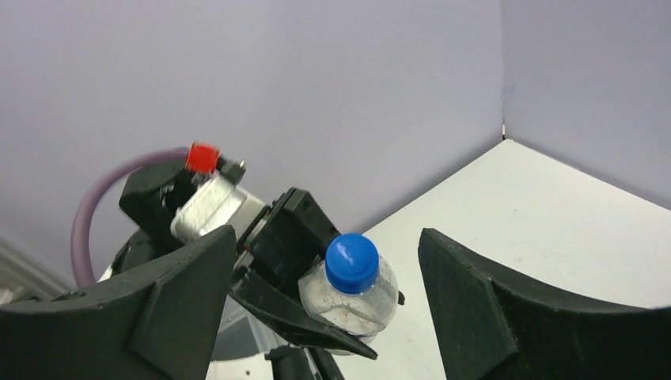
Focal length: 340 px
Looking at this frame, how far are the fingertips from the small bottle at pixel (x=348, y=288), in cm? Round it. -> About 5 cm.
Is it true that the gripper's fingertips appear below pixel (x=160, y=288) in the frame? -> No.
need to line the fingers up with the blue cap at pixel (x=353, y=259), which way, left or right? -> From what I can see, right.
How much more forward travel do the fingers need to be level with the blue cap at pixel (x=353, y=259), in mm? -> 7 mm more.
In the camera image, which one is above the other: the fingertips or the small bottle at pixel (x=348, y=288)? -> The fingertips appear above the small bottle at pixel (x=348, y=288) in the camera image.
